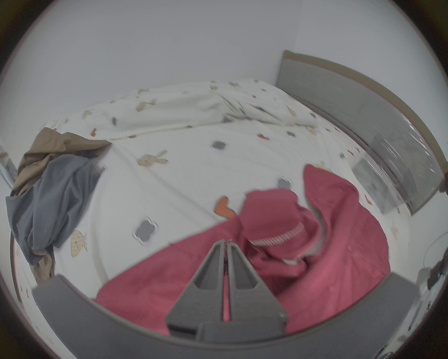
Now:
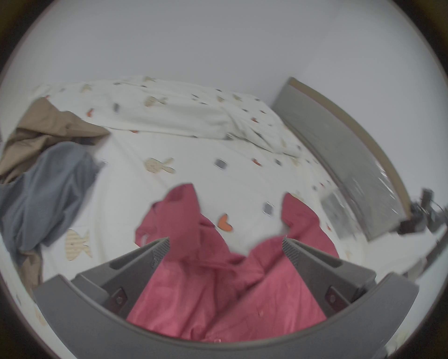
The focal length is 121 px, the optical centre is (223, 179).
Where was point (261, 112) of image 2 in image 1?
[262, 91]
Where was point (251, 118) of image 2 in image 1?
[249, 96]
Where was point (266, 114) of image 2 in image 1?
[268, 90]
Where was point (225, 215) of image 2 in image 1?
[225, 198]
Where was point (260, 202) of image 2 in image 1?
[273, 178]
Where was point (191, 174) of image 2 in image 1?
[186, 161]
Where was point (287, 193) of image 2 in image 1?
[308, 165]
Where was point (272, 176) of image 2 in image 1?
[285, 149]
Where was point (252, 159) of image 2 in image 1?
[257, 135]
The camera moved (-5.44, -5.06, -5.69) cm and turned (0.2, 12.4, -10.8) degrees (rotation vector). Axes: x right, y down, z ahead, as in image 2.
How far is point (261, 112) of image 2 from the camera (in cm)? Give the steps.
Match in image 1: (262, 91)
Lens distortion: too large to triangulate
Depth by eye ≈ 72.2 cm
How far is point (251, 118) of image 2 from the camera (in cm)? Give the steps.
Match in image 1: (249, 96)
Lens distortion: too large to triangulate
Depth by eye ≈ 58.7 cm
